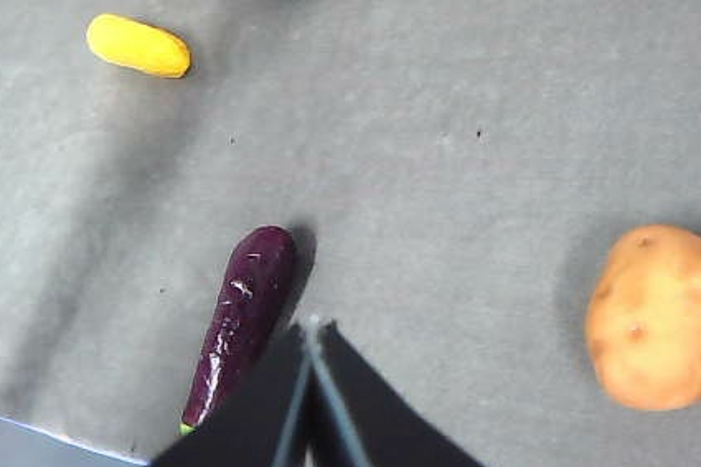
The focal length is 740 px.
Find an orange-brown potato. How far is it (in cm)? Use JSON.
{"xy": [663, 316], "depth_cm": 34.6}
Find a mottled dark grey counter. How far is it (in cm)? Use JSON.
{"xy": [437, 134], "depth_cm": 51.6}
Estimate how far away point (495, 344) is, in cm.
43.8
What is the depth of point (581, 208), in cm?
44.4
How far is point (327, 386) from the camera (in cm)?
10.6
